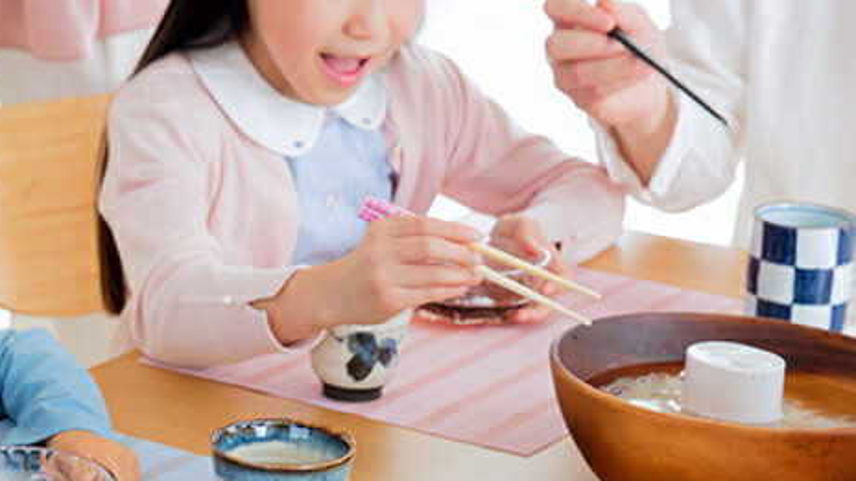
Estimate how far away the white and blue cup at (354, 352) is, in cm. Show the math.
Opposite edges: (310, 355), (400, 355)
Physical span ≈ 6.0 cm
Span in pixels = 400 − 310 = 90 px
Focal length ≈ 3380 px
Distance from the camera = focal length × physical span / span in pixels = 3380 × 6.0 / 90 = 225.3 cm
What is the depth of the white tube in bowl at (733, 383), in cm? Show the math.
Opposite edges: (681, 384), (784, 384)
Physical span ≈ 6.3 cm
Span in pixels = 784 − 681 = 103 px
Distance from the camera = focal length × physical span / span in pixels = 3380 × 6.3 / 103 = 206.7 cm
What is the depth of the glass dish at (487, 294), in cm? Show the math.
Opposite edges: (429, 318), (549, 250)
Physical span ≈ 9.9 cm
Span in pixels = √((549 − 429)² + (318 − 250)²) = 138 px
Distance from the camera = focal length × physical span / span in pixels = 3380 × 9.9 / 138 = 242.5 cm
